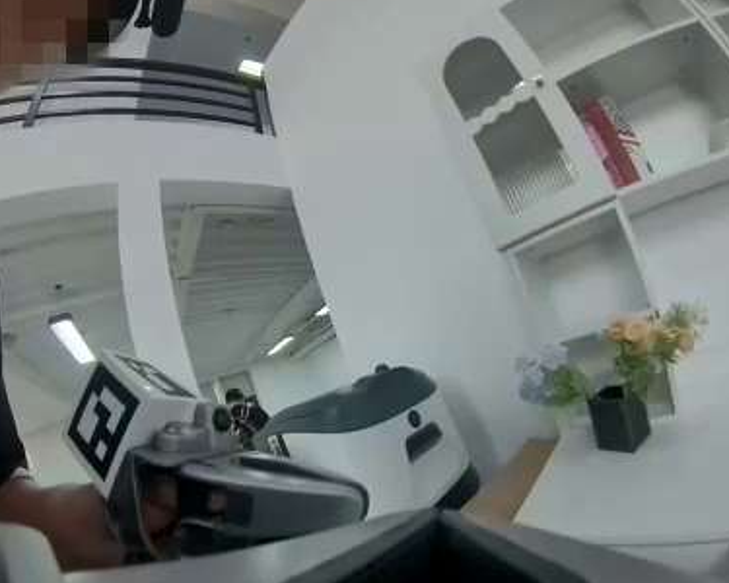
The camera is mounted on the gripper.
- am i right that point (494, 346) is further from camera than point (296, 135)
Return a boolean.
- false
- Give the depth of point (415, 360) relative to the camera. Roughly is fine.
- 4 feet
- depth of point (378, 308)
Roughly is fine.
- 5 feet
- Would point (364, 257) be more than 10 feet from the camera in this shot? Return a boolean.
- false
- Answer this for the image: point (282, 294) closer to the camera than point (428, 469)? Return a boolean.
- false
